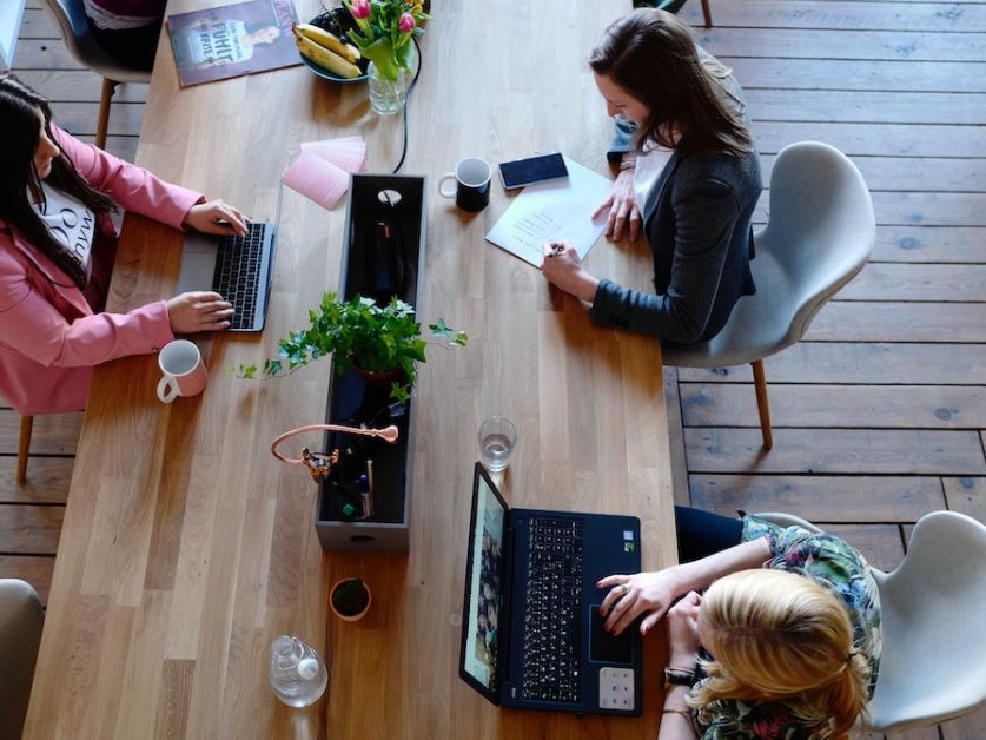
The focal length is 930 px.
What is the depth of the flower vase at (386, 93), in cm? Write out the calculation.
Opposite edges: (375, 64), (376, 114)
Physical size across the line of sight ≈ 12.5 cm
Apparent size = √((376 - 375)² + (114 - 64)²) = 50 px
Distance from the camera = focal length · physical size / apparent size = 930 · 12.5 / 50 = 232.5 cm
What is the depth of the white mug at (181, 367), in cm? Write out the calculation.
Opposite edges: (181, 339), (181, 398)
Physical size across the line of sight ≈ 12.1 cm
Apparent size = 398 - 339 = 59 px
Distance from the camera = focal length · physical size / apparent size = 930 · 12.1 / 59 = 190.7 cm
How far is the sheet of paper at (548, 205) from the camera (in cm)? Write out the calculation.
Opposite edges: (595, 171), (523, 261)
Physical size across the line of sight ≈ 26.8 cm
Apparent size = √((595 - 523)² + (261 - 171)²) = 115 px
Distance from the camera = focal length · physical size / apparent size = 930 · 26.8 / 115 = 216.7 cm
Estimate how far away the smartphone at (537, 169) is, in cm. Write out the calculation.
Opposite edges: (501, 178), (565, 164)
Physical size across the line of sight ≈ 15.8 cm
Apparent size = √((565 - 501)² + (178 - 164)²) = 66 px
Distance from the camera = focal length · physical size / apparent size = 930 · 15.8 / 66 = 222.6 cm
